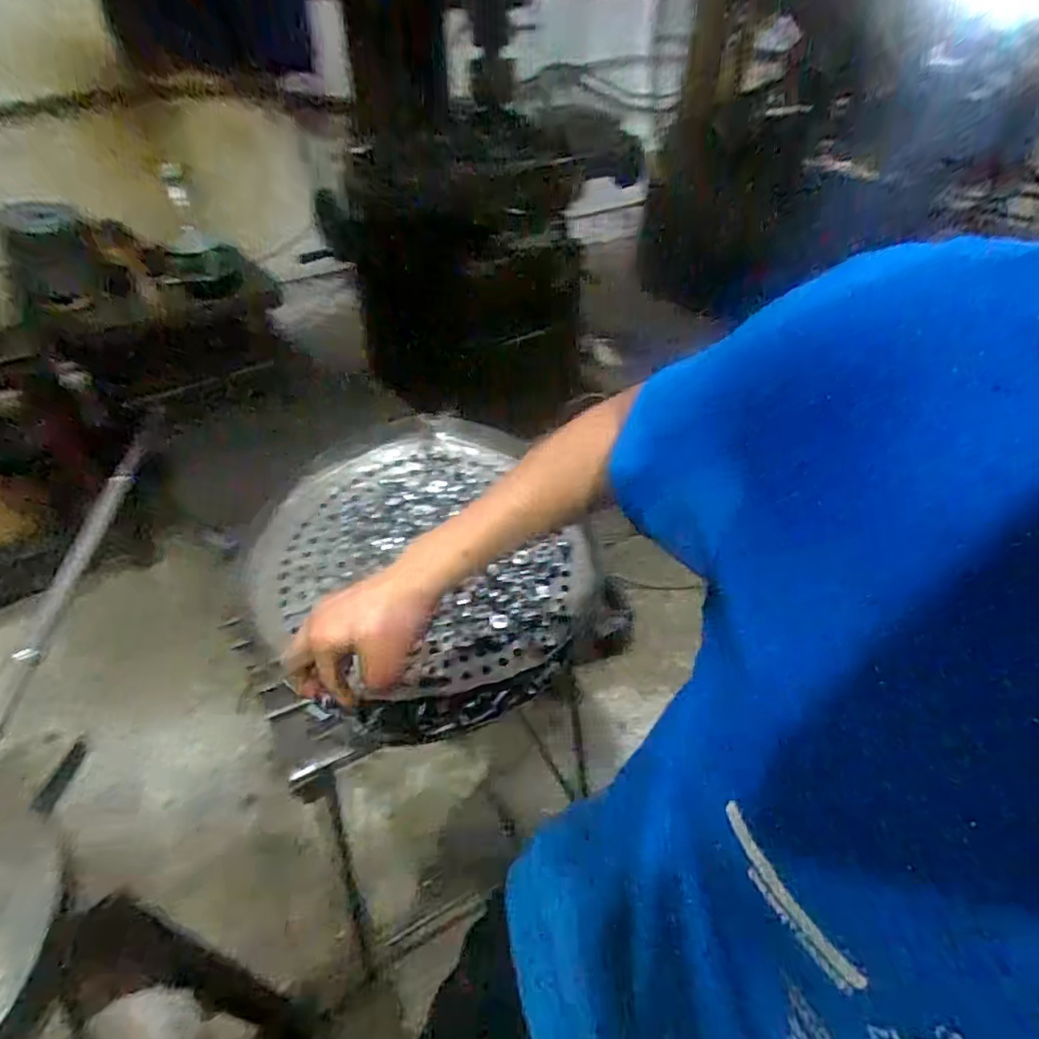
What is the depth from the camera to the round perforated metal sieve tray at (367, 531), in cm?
68.3
